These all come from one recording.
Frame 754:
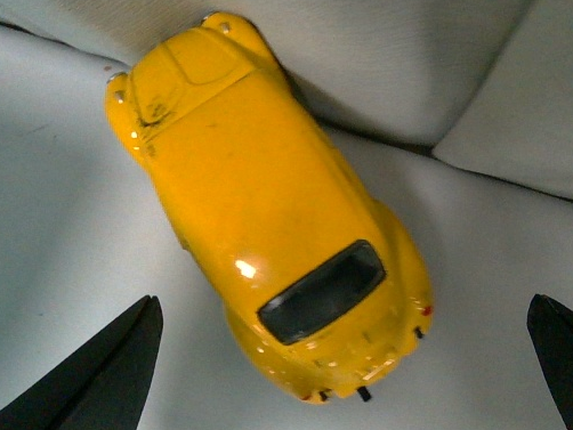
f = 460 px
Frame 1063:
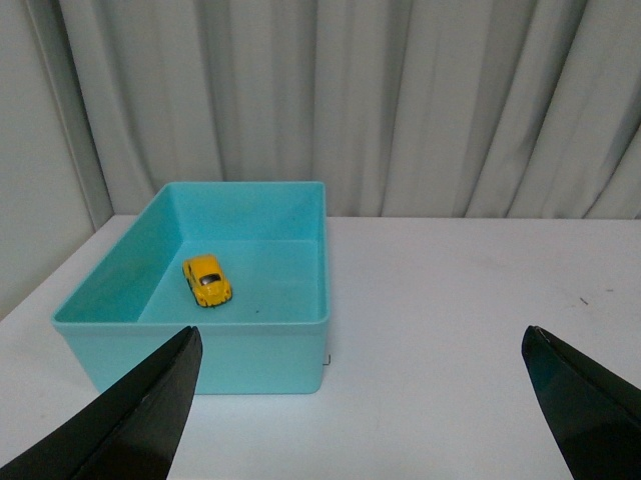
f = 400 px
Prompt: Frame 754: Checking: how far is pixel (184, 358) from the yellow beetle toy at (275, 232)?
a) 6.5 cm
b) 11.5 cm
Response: a)

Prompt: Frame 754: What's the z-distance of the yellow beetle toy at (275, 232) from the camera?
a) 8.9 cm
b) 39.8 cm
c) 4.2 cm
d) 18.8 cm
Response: a)

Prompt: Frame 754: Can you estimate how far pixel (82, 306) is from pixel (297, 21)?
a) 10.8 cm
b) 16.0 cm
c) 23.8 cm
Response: a)

